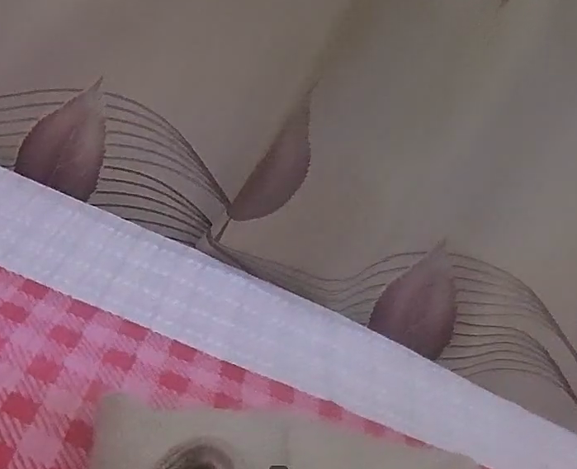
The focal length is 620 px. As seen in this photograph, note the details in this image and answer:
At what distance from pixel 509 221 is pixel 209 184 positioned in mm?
183

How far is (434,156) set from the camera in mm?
347

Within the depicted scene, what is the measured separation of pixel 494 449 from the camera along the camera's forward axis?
332 mm

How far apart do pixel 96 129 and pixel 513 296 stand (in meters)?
0.283

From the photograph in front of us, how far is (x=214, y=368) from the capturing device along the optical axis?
279 millimetres

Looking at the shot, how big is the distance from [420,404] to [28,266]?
0.733 ft

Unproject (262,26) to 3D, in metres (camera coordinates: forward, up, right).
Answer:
(0.332, 0.117, -0.013)

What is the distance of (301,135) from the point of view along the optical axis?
1.096 ft

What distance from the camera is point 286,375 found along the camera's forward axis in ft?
0.985

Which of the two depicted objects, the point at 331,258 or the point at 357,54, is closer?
the point at 357,54

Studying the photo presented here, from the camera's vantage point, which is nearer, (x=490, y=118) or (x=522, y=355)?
(x=490, y=118)

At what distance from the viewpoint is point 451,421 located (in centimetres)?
33.4

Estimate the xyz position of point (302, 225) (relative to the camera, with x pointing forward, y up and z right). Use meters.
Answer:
(0.359, 0.006, 0.008)

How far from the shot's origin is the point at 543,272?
1.241 feet

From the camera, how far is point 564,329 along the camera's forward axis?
391mm

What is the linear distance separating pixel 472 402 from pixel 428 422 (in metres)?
0.062

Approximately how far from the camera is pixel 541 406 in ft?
1.351

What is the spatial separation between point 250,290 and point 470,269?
14.0 centimetres

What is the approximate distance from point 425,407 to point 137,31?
0.270 meters

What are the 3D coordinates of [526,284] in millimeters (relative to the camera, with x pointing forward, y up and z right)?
(382, -29, 155)
